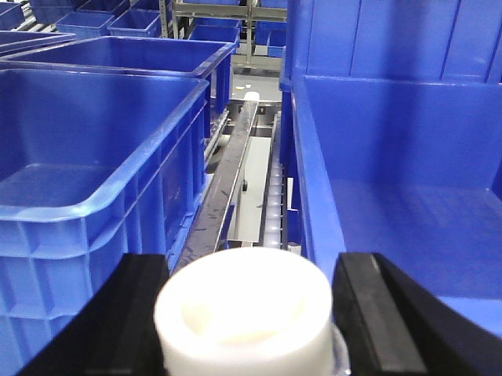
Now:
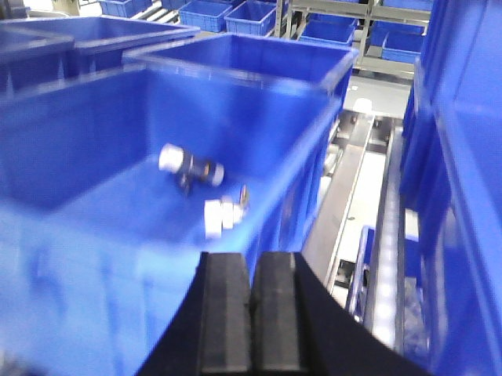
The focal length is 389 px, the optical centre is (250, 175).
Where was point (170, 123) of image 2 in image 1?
[48, 124]
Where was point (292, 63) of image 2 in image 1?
[174, 59]
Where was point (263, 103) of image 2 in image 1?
[141, 92]
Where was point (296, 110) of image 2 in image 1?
[173, 96]
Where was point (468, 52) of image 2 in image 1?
[310, 29]
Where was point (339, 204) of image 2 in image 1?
[226, 177]
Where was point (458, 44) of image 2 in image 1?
[300, 23]
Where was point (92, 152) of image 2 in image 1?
out of view
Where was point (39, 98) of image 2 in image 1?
out of view
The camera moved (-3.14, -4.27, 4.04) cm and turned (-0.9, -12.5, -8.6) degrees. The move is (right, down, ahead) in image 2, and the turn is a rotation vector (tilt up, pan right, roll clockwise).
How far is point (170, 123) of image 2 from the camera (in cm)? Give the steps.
Match in image 1: (48, 124)
Lens distortion: small
Without the rotation = (48, 124) rotated by (0.9, 12.5, 8.6) degrees = (155, 101)
Shift in y = 101 - 123 = -22 px
Pixels from centre = 101 - 175 = -74 px
Depth = (focal length * move down - pixels from centre * move ahead) / shift = (389 * (-4.27) - (-74) * 4.04) / (-22) = (-1661.03 - (-298.96)) / (-22) = -1362.07 / (-22) = 61.9 cm
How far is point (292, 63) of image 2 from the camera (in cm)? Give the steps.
Match in image 1: (174, 59)
Lens distortion: small
Without the rotation = (174, 59) rotated by (0.9, 12.5, 8.6) degrees = (278, 50)
Shift in x = 278 - 292 = -14 px
Pixels from centre = 278 - 250 = 28 px
Depth = (focal length * move right - pixels from centre * move ahead) / shift = (389 * (-3.14) - 28 * 4.04) / (-14) = (-1221.46 - 113.12) / (-14) = -1334.58 / (-14) = 95.3 cm
